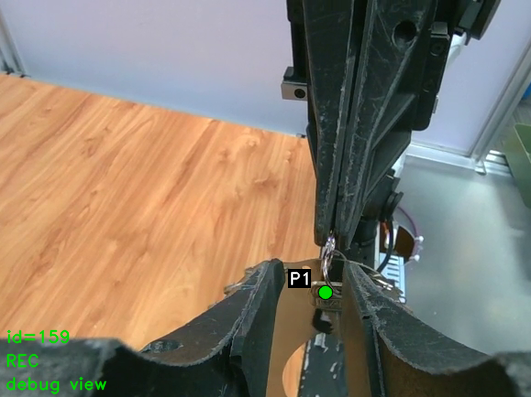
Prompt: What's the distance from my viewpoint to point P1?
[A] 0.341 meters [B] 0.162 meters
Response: B

